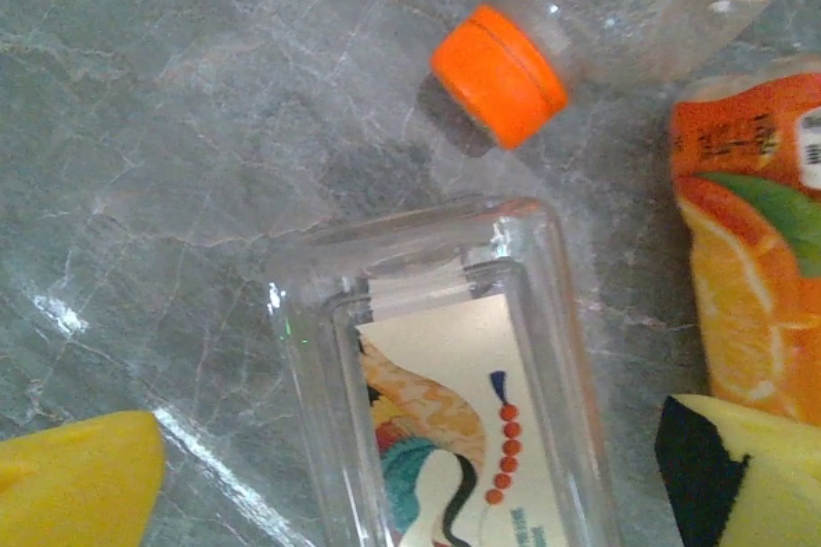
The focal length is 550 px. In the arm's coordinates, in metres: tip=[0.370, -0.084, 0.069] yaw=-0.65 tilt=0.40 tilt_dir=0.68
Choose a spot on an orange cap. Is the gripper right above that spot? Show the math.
Orange cap: at (488, 64)
Where the gripper would land: (407, 425)
Gap right in the picture ≈ 0.021 m
Gap up in the picture ≈ 0.068 m
Picture right, in the arm's axes = (cos(yaw), sin(yaw)) = (cos(-0.65), sin(-0.65)) = (0.796, -0.605)
Picture up, in the arm's axes = (-sin(yaw), cos(yaw)) = (0.605, 0.796)
Move = gap right × picture right + gap up × picture up = 0.021 × (0.796, -0.605) + 0.068 × (0.605, 0.796) = (0.058, 0.041) m
Goal = tip + move = (0.370, -0.084) + (0.058, 0.041) = (0.428, -0.043) m
Length of the move = √(0.058² + 0.041²) = 0.071 m
Lined up (within 0.02 m)? 0.071 ≥ 0.02, so no
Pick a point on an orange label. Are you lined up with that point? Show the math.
Orange label: at (759, 153)
Where the gripper would land: (407, 425)
Gap right in the picture ≈ 0.070 m
Gap up in the picture ≈ 0.047 m
Picture right, in the arm's axes = (cos(yaw), sin(yaw)) = (cos(-0.65), sin(-0.65)) = (0.796, -0.605)
Picture up, in the arm's axes = (-sin(yaw), cos(yaw)) = (0.605, 0.796)
Move = gap right × picture right + gap up × picture up = 0.070 × (0.796, -0.605) + 0.047 × (0.605, 0.796) = (0.084, -0.005) m
Goal = tip + move = (0.370, -0.084) + (0.084, -0.005) = (0.454, -0.089) m
Length of the move = √(0.084² + (-0.005)²) = 0.084 m
Lined up (within 0.02 m)? 0.084 ≥ 0.02, so no
